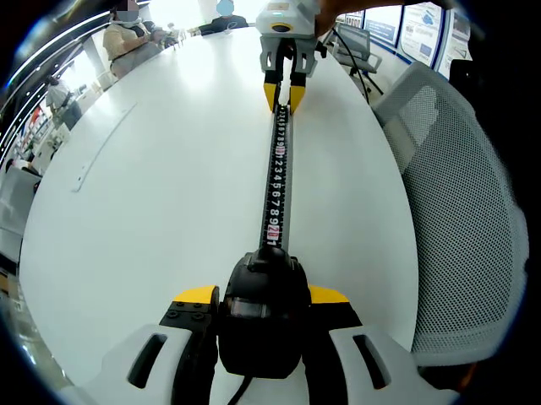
(1) is point (234, 103) nearer to camera compared to the black tape measure case near (264, 314)
Write 1 for yes and 0 for no.
Solution: 0
(2) So how far away from us is the blade near (278, 174) in this picture? In mm, please.
Solution: About 201 mm.
(3) Point (184, 89) vs point (153, 269), which is nearer the lens?
Solution: Closer: point (153, 269)
